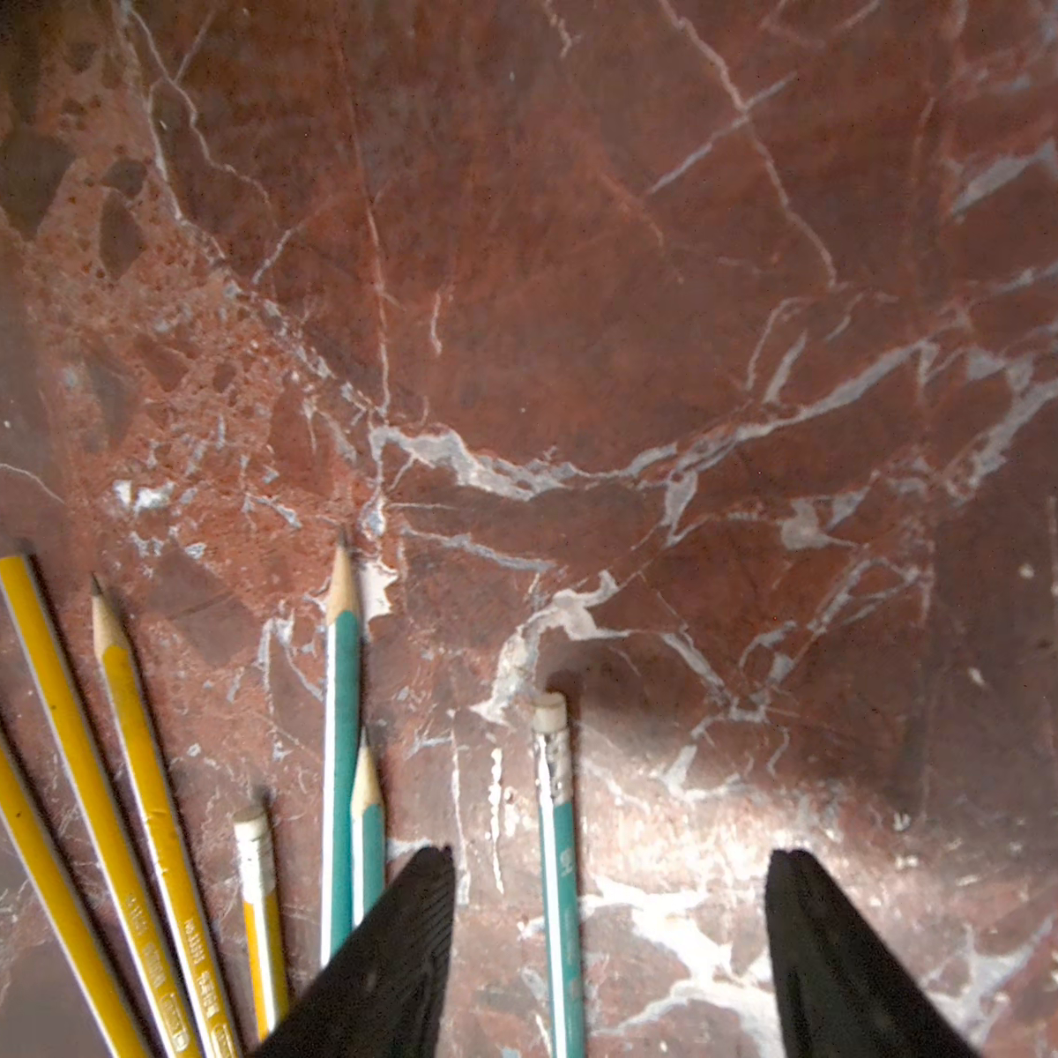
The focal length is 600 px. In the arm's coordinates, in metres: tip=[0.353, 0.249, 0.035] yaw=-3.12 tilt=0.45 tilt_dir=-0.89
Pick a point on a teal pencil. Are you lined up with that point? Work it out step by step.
Teal pencil: pixel (561, 868)
Going straight down, the gripper lands at: (651, 784)
Gap right in the picture ~ -0.018 m
Gap up in the picture ~ -0.019 m
Picture right, in the arm's axes = (cos(yaw), sin(yaw)) = (cos(-3.12), sin(-3.12)) = (-1.000, -0.022)
Picture up, in the arm's axes = (-sin(yaw), cos(yaw)) = (0.022, -1.000)
Move = gap right * picture right + gap up * picture up = -0.018 * (-1.000, -0.022) + (-0.019) * (0.022, -1.000) = (0.018, 0.019) m
New position = tip + move = (0.353, 0.249) + (0.018, 0.019) = (0.371, 0.268) m
Length of the move = sqrt(0.018**2 + 0.019**2) = 0.026 m
Lined up (within 0.02 m)? 0.026 >= 0.02, so no
